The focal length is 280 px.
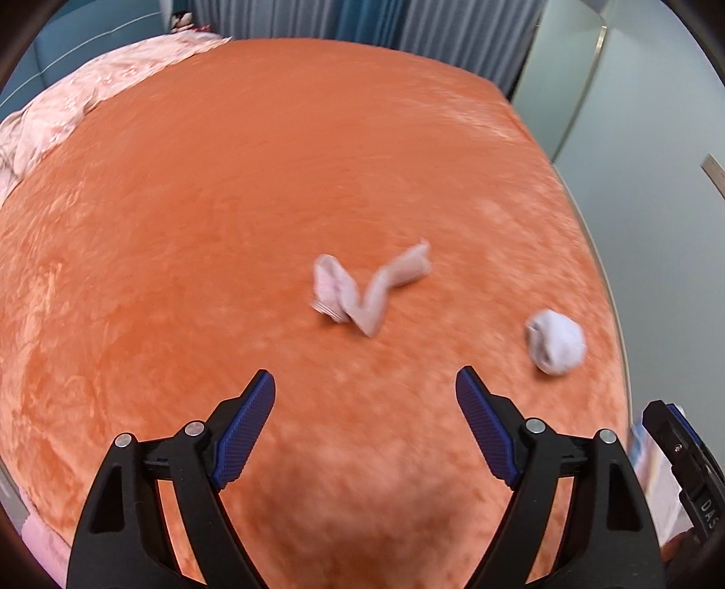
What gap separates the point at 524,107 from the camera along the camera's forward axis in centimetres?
134.6

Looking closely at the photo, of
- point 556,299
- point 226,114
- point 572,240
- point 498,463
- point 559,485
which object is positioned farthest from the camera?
point 226,114

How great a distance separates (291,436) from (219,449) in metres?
0.12

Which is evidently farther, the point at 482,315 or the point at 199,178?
the point at 199,178

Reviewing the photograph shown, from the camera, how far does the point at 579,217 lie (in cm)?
126.0

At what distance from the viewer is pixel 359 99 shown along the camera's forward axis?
1.585 ft

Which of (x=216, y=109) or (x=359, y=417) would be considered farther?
(x=216, y=109)

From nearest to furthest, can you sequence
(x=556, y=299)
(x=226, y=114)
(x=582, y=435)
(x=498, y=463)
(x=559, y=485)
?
(x=498, y=463)
(x=559, y=485)
(x=582, y=435)
(x=556, y=299)
(x=226, y=114)

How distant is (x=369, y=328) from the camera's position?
220 millimetres

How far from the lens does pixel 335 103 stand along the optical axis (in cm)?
45.6

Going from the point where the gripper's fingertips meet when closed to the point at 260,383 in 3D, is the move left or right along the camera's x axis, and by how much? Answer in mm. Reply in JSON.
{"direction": "left", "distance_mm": 40}

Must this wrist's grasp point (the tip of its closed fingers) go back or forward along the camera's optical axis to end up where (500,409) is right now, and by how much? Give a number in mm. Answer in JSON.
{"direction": "back", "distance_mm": 50}

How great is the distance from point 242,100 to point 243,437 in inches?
23.98

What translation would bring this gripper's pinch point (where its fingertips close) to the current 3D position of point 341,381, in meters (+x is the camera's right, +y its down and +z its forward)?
(-0.017, 0.030, 0.072)

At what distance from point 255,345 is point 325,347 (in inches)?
2.18

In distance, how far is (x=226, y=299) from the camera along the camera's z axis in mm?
220

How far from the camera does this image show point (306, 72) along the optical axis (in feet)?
1.87

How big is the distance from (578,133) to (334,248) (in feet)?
6.73

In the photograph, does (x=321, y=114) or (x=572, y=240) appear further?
(x=321, y=114)

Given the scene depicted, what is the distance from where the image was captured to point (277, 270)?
24.3 cm

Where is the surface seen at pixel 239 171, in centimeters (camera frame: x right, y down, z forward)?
(-16.0, -15.7, 30.8)

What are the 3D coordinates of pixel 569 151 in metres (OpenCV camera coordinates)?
(1.421, -0.988, 1.345)

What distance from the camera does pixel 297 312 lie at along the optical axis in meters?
0.23

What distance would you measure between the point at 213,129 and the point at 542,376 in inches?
22.82

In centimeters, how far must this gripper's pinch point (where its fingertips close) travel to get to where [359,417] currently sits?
8.1

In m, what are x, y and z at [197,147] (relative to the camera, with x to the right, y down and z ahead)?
(-0.257, -0.228, 0.332)

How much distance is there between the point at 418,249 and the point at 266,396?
0.599 feet
